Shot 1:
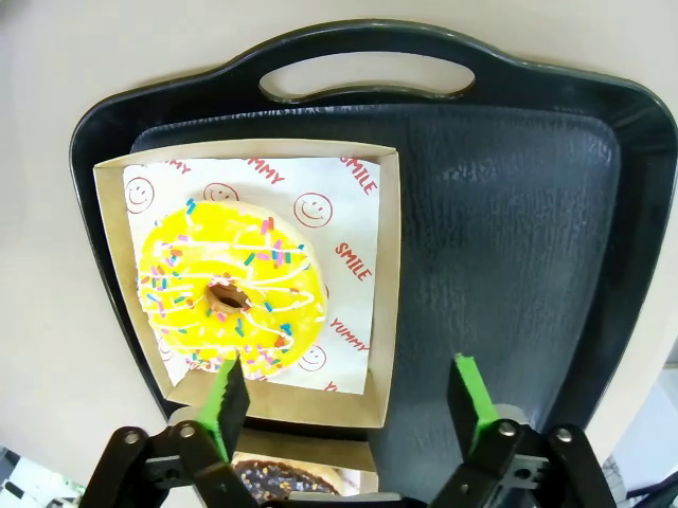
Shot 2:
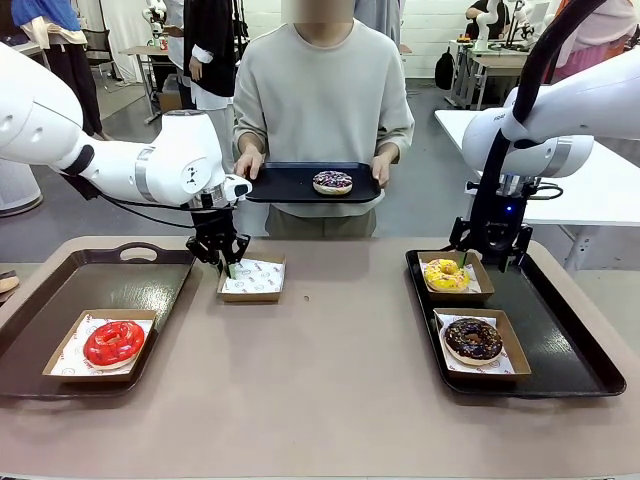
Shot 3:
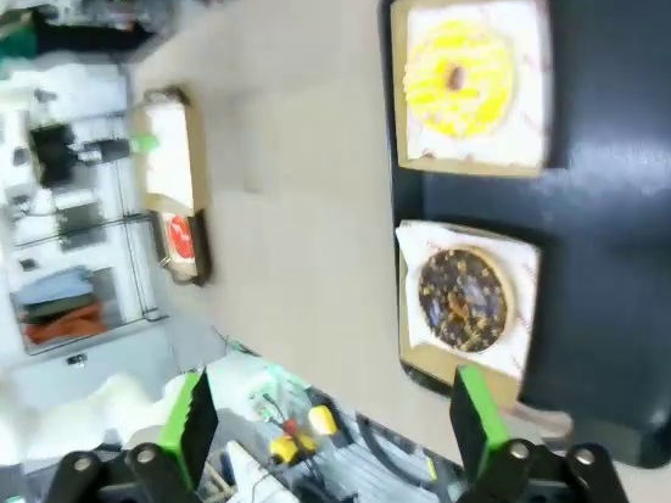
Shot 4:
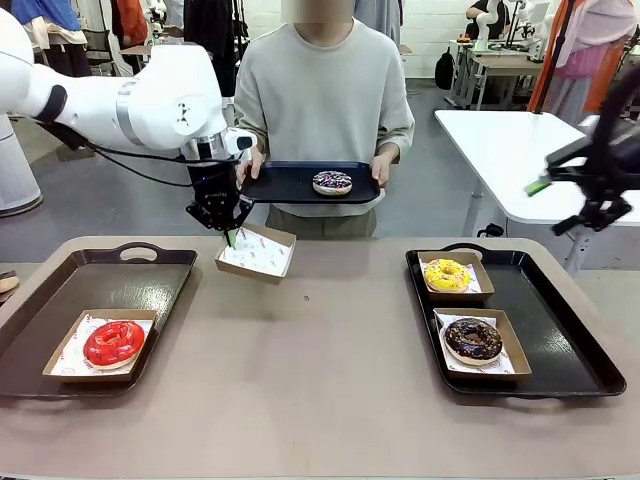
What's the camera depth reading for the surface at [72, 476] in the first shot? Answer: 0.426 m
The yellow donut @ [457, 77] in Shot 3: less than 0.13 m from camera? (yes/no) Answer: No
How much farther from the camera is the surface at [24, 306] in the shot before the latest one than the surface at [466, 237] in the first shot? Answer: 3.251 m
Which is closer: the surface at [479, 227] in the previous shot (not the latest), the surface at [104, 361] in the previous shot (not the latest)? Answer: The surface at [479, 227] in the previous shot (not the latest)
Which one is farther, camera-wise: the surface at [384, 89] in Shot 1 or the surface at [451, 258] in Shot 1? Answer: The surface at [451, 258] in Shot 1
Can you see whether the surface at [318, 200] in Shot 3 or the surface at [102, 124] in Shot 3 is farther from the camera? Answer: The surface at [102, 124] in Shot 3
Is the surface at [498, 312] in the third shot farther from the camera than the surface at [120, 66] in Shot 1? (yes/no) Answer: Yes
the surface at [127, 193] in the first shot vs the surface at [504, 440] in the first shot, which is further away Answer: The surface at [127, 193] in the first shot
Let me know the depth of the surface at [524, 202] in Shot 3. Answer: 0.326 m
